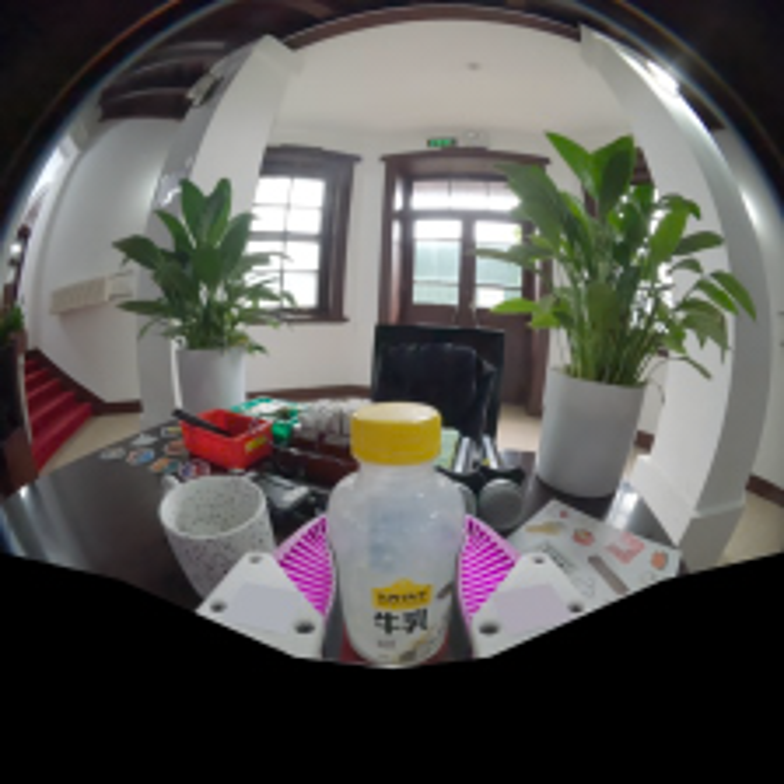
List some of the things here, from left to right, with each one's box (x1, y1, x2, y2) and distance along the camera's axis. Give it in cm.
1. white potted plant: [112, 178, 294, 413]; 51.2 cm
2. round sticker: [126, 448, 154, 466]; 37.4 cm
3. white speckled mug: [158, 476, 276, 598]; 22.7 cm
4. round sticker: [178, 458, 210, 480]; 38.4 cm
5. red plastic basket: [182, 410, 273, 469]; 40.3 cm
6. black office chair: [371, 326, 504, 444]; 83.2 cm
7. black headphones: [438, 438, 525, 532]; 27.6 cm
8. sticker sheet: [508, 500, 679, 609]; 21.2 cm

